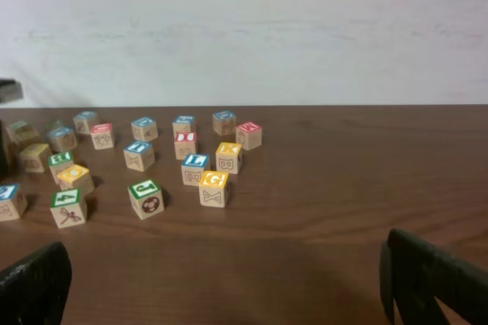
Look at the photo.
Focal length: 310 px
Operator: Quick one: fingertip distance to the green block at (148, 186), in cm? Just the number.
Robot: 27.0
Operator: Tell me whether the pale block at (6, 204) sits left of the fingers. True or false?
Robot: true
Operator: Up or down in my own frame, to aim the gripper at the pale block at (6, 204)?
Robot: down
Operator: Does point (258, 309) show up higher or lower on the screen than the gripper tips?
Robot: lower
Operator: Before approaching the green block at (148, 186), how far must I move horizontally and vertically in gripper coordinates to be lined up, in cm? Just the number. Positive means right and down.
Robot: [-8.1, 11.2]
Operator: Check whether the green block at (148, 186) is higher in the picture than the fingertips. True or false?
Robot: true
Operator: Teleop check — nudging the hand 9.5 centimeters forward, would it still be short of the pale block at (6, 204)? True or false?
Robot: true
